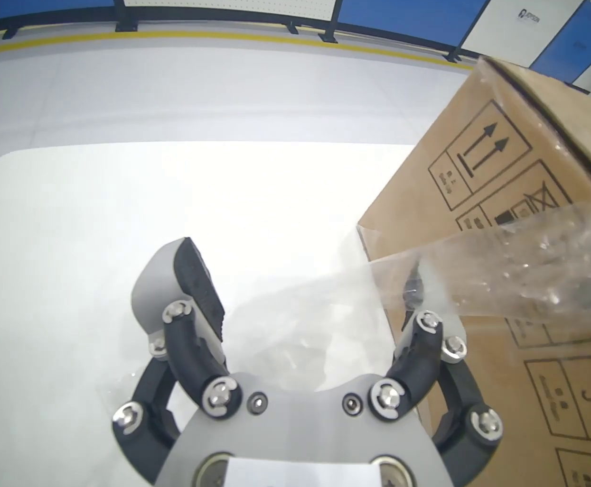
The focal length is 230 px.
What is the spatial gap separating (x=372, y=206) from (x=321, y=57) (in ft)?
6.42

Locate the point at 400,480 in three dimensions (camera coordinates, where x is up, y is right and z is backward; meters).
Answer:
(-0.052, 0.023, -0.045)

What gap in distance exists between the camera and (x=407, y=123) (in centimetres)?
144.3

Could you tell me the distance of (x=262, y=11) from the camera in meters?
1.56

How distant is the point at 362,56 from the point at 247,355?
2361 millimetres

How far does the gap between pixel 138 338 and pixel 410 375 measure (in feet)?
0.58

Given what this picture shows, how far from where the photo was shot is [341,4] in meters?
1.62

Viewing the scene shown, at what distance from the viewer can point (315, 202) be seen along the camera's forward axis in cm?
24.4

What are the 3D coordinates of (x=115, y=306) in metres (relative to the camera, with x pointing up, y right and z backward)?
(-0.047, -0.134, -0.167)

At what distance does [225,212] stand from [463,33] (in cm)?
326.7

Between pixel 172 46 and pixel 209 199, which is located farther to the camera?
pixel 172 46

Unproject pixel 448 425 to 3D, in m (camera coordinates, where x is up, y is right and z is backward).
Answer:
(-0.058, 0.048, -0.065)

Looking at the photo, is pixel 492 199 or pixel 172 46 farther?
pixel 172 46

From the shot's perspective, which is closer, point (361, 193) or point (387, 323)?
point (387, 323)

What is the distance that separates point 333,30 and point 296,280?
2.40 meters

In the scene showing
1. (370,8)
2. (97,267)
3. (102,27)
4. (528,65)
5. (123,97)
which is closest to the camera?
(97,267)

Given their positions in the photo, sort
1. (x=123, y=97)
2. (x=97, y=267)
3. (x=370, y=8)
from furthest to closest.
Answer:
(x=370, y=8), (x=123, y=97), (x=97, y=267)

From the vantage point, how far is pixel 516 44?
2203 mm

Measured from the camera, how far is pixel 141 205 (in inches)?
8.14

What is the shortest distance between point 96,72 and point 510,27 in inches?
147.28

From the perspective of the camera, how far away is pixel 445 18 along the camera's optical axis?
6.074 feet

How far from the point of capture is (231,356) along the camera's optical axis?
16.6cm

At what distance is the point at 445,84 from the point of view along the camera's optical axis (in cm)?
187.8
